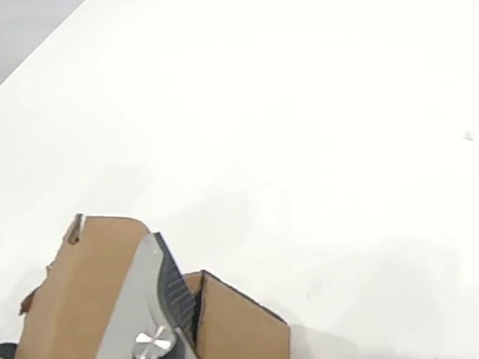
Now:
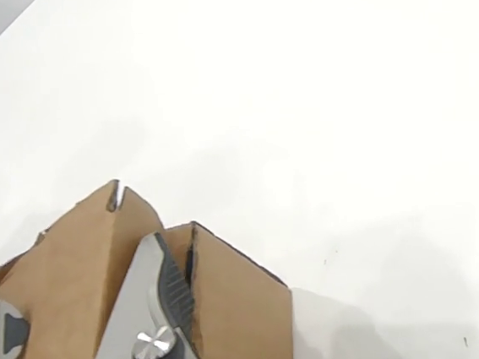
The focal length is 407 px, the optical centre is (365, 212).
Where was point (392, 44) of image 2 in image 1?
[369, 89]
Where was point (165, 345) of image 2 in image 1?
on the gripper
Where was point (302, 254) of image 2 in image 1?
[295, 289]
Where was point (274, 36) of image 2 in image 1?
[260, 85]
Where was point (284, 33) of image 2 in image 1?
[269, 82]
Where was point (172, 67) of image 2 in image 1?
[165, 117]
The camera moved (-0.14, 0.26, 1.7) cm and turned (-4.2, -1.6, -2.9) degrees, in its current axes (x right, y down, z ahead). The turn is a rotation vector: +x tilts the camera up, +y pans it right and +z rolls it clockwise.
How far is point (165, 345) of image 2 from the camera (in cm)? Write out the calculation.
Match in image 1: it moves with the camera, so can't triangulate
Estimated depth ≈ 8.2 cm
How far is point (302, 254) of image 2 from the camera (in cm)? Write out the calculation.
Match in image 1: (295, 289)
Lens distortion: small
Without the rotation = (295, 289) rotated by (4.2, 1.6, 2.9) degrees = (304, 255)
Parallax in x = 304 - 302 = 2 px, too small to triangulate
Estimated depth ≈ 21.4 cm
